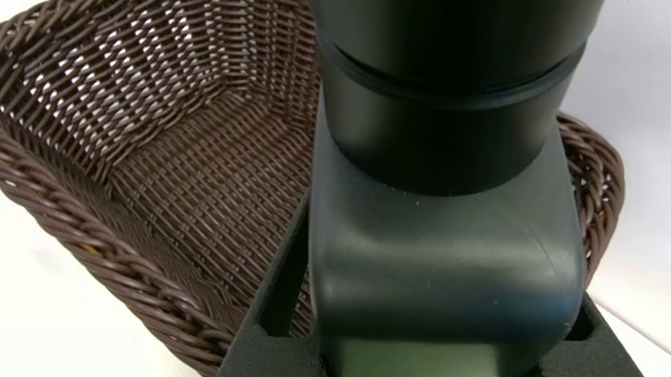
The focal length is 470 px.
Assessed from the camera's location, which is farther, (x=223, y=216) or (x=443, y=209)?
(x=223, y=216)

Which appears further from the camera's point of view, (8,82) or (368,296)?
(8,82)

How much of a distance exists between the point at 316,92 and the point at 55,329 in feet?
0.68

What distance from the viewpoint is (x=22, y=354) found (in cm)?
25.1

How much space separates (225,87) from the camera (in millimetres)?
365

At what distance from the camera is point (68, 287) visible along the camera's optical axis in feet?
0.91

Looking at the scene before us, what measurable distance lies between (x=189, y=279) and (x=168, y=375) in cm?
5.2

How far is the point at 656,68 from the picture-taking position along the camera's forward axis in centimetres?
19.4

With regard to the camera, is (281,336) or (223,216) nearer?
(281,336)

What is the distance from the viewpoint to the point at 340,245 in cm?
6.0

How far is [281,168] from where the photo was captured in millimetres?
323

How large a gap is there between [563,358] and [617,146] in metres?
0.19

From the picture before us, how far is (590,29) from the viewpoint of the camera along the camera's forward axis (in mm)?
50

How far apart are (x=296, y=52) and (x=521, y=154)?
0.911ft

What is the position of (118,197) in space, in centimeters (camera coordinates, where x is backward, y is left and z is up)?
(-29.9, 13.3, -0.6)

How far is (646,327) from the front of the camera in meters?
0.27

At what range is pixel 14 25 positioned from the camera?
0.26 m

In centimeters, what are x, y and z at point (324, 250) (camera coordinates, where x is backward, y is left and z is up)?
(-6.1, 0.1, -0.8)

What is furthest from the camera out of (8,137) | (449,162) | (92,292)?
(92,292)

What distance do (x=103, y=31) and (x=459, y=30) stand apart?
0.29 m

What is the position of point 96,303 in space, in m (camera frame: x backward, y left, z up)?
(-0.271, 0.134, -0.065)

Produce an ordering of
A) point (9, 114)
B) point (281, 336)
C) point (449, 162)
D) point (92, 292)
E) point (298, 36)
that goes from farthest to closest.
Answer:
point (298, 36) → point (92, 292) → point (9, 114) → point (281, 336) → point (449, 162)

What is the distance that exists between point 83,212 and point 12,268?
133mm
